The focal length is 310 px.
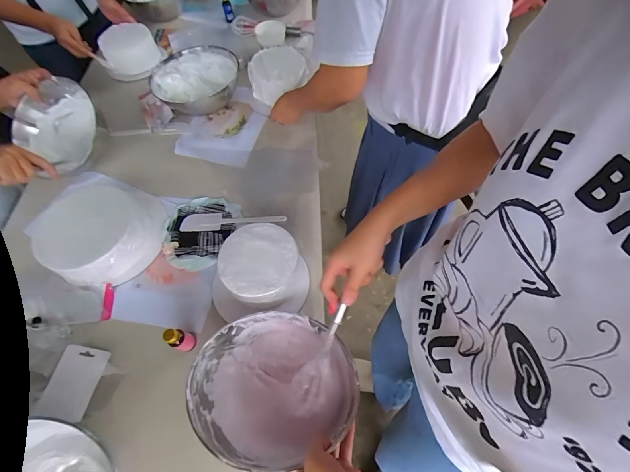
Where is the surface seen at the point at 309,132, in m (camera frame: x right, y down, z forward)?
(-0.014, -0.279, 0.835)

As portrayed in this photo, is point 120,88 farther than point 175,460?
Yes

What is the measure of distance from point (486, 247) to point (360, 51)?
39.7cm

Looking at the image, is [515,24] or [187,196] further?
[187,196]

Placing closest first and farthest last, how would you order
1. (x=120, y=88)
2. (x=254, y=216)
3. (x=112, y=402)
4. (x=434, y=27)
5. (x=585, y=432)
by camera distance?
(x=585, y=432) → (x=434, y=27) → (x=112, y=402) → (x=254, y=216) → (x=120, y=88)

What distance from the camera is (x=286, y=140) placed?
2.709 feet

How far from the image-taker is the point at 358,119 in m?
1.342

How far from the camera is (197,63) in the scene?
89.5 centimetres

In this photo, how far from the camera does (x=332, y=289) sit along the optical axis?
0.439 metres

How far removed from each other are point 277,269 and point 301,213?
21.5 centimetres

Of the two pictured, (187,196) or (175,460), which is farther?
(187,196)

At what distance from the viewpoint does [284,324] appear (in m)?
0.553

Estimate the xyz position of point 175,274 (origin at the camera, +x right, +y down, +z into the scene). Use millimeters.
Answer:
(-295, 81, 652)

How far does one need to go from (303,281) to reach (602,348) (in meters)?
0.480

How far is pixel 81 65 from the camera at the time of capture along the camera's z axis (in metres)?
1.225

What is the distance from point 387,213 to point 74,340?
0.626 metres

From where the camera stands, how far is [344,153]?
1414 millimetres

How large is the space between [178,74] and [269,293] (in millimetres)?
722

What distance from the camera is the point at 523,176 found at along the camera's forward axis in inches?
8.52

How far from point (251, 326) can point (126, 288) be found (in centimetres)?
30.3

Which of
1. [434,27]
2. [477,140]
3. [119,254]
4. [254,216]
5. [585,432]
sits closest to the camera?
[585,432]

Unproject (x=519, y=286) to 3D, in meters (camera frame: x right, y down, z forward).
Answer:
(0.149, 0.037, 0.226)

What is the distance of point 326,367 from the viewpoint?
46.7 cm
